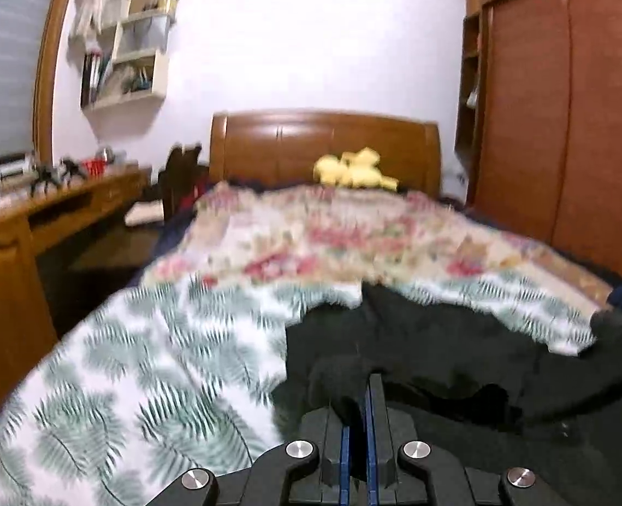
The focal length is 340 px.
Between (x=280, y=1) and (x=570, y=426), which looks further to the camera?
(x=280, y=1)

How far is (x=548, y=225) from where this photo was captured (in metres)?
1.132

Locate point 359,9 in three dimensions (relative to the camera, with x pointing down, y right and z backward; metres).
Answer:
(-1.530, 0.241, -1.733)

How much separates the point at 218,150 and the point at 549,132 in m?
1.787

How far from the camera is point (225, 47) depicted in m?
1.838

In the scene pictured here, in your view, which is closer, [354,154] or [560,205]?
[560,205]

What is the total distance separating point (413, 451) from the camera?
0.238 feet

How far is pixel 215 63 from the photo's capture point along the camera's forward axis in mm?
1868

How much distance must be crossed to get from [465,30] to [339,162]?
123.8 centimetres

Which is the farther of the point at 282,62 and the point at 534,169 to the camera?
the point at 282,62

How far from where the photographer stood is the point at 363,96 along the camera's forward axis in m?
1.908

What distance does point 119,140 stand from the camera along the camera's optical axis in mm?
1924

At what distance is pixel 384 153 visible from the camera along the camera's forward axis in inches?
80.96

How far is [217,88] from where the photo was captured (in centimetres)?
192.1

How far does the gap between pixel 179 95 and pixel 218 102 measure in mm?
278

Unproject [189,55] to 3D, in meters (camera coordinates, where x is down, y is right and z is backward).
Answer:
(-1.272, -0.808, -1.841)

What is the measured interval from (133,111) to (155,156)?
351 mm

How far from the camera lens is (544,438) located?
0.449 ft

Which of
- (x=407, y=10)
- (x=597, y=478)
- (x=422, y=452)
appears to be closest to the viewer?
(x=422, y=452)

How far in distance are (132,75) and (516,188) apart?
2.181m

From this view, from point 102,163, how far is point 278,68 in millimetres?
1153

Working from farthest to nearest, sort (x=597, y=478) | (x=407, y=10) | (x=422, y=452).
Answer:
(x=407, y=10) → (x=597, y=478) → (x=422, y=452)

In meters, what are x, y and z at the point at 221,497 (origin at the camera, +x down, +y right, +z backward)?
(0.055, -0.023, -0.063)
